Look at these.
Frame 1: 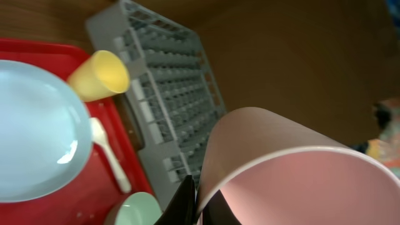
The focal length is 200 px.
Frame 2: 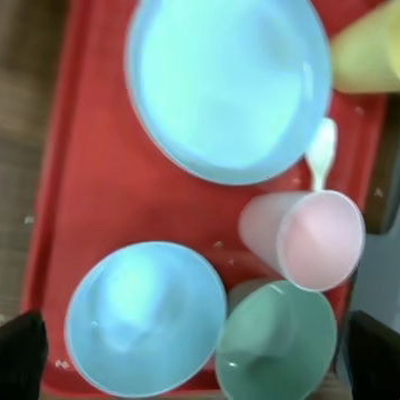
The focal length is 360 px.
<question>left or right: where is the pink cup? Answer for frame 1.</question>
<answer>right</answer>
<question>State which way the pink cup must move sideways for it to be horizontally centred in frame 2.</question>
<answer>left</answer>
